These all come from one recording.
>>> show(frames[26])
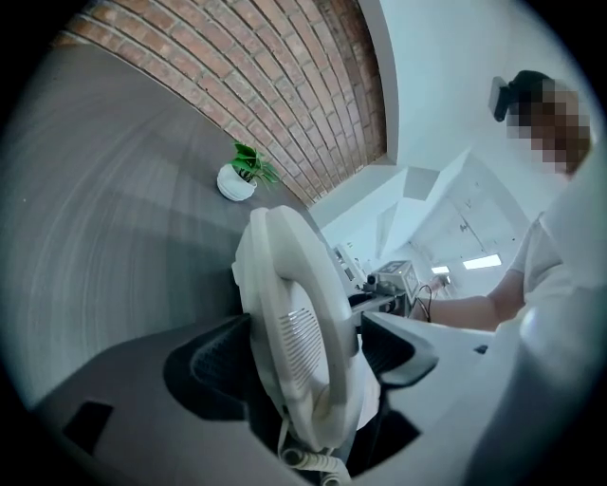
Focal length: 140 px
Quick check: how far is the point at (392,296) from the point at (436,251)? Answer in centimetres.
about 532.8cm
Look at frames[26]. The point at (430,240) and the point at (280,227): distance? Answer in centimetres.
about 526.0cm
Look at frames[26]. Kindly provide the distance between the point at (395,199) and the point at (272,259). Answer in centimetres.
about 131.3cm
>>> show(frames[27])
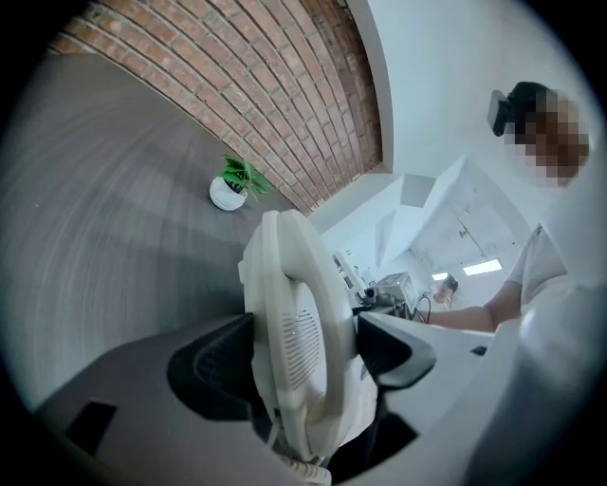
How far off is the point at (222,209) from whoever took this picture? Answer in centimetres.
about 22.5cm
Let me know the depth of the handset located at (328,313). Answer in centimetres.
about 8.9cm
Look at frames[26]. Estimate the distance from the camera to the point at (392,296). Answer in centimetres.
about 22.3cm
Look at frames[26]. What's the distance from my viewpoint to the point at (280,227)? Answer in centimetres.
about 11.0cm
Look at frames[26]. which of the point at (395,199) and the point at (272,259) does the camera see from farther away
the point at (395,199)
